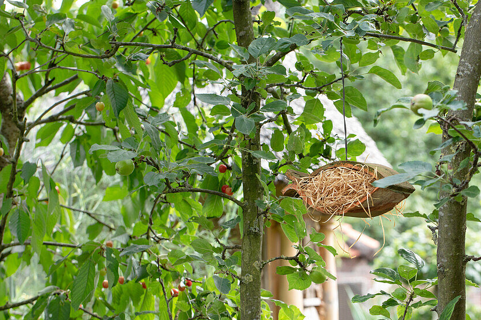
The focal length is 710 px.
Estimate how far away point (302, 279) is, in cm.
153.7
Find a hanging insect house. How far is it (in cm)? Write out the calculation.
Pixel: (346, 184)
Endpoints: (286, 172), (405, 197)
Apparent span = √((405 − 286)² + (197 − 172)²) = 122 px
Actual span ≈ 24.7 cm
Depth = focal length × actual span / apparent span = 710 × 24.7 / 122 = 143.7 cm
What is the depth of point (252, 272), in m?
1.553
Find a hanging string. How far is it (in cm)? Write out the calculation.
Pixel: (343, 95)
Endpoints: (340, 39), (345, 161)
Apparent span = √((345 − 340)² + (161 − 39)²) = 122 px
Actual span ≈ 24.2 cm
Depth = focal length × actual span / apparent span = 710 × 24.2 / 122 = 140.8 cm
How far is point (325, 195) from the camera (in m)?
1.432
